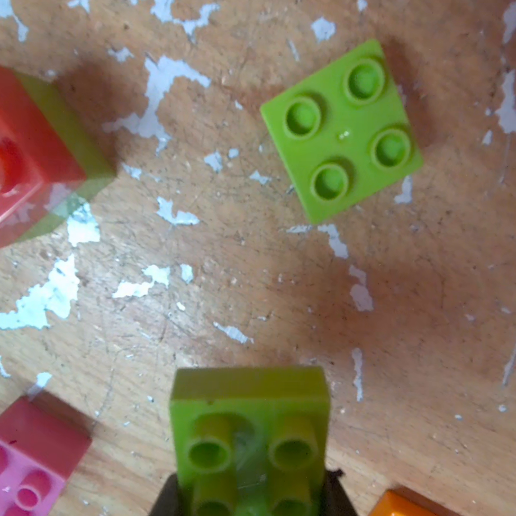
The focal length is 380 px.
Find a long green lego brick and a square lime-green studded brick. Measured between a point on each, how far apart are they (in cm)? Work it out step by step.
Long green lego brick: pixel (40, 90), depth: about 10.4 cm
Square lime-green studded brick: pixel (336, 121), depth: about 9.5 cm
Gap across the image: about 8.0 cm
Depth gap = 10.4 - 9.5 = 0.9 cm
Distance = sqrt(gap across the image^2 + depth gap^2) = sqrt(8.0^2 + 0.9^2) = 8.1 cm
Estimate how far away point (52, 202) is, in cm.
9.9
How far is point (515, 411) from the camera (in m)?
0.132
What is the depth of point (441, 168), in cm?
11.4
